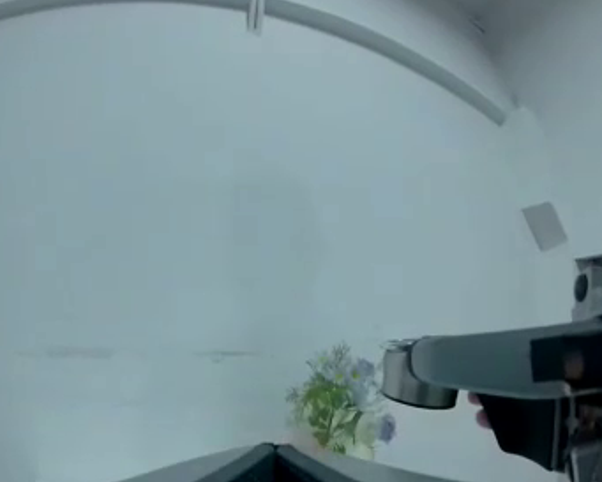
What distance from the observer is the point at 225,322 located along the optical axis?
0.501m

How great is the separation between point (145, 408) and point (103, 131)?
62.8cm

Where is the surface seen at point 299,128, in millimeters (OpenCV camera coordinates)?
(-1, -301, 720)

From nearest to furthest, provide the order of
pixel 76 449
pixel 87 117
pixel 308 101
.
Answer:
pixel 76 449, pixel 87 117, pixel 308 101

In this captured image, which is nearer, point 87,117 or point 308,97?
point 87,117

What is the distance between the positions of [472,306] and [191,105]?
0.992 meters

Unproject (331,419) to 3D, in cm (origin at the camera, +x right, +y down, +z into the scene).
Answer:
(5.7, 28.4, 36.8)

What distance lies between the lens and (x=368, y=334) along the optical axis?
0.613 m

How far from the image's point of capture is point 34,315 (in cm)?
36.4

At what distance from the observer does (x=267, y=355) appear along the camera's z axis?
1.673 ft

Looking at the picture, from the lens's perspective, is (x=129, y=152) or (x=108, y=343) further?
(x=129, y=152)

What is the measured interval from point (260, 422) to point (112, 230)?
0.511 metres

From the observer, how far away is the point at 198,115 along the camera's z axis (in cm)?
62.6

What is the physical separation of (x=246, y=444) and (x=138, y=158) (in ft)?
2.197

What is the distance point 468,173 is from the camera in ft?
3.217

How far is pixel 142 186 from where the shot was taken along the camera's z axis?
52.5 centimetres

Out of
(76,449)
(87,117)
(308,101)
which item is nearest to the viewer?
(76,449)

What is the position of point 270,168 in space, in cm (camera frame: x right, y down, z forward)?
(-6.9, -17.4, 64.8)

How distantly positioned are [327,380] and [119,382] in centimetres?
39.8

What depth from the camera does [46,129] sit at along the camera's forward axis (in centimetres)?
48.4

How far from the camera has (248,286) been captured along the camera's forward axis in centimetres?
54.1

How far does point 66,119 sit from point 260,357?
736 millimetres

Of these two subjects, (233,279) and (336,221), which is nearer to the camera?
(233,279)
